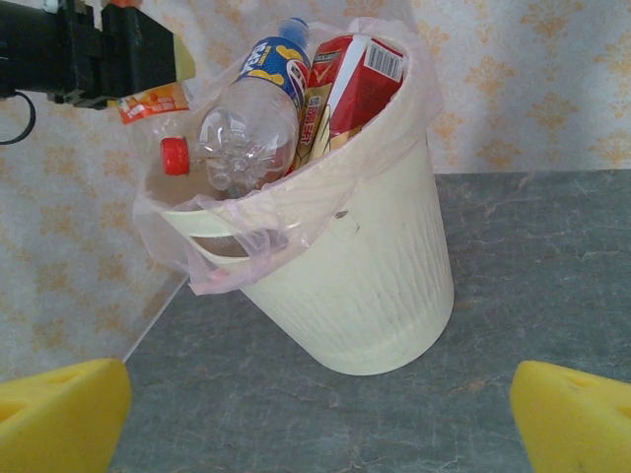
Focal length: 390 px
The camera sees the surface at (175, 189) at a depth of 0.333 m.
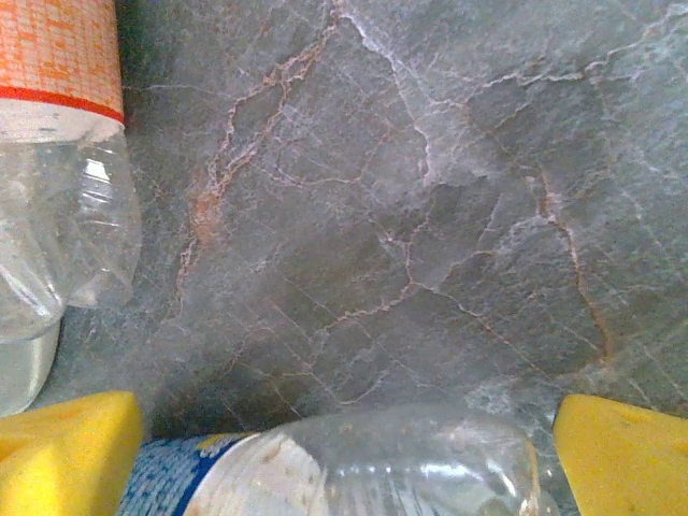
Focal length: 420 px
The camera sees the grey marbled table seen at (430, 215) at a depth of 0.092 m.
